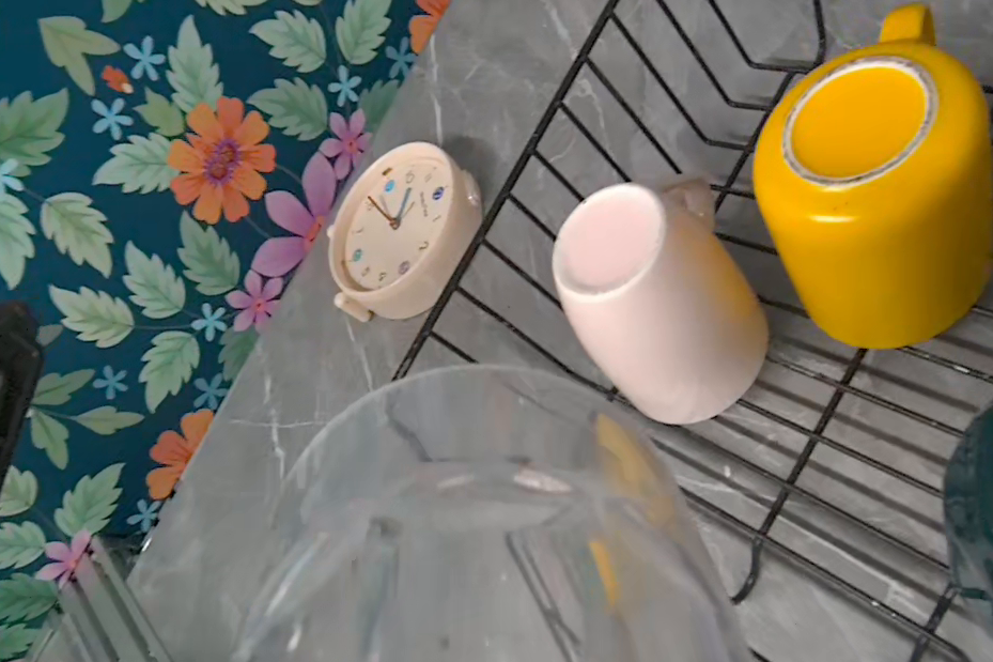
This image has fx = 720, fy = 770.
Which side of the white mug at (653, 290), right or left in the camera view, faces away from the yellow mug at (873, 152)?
left
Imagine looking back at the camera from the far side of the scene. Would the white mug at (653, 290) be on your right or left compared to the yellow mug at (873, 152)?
right
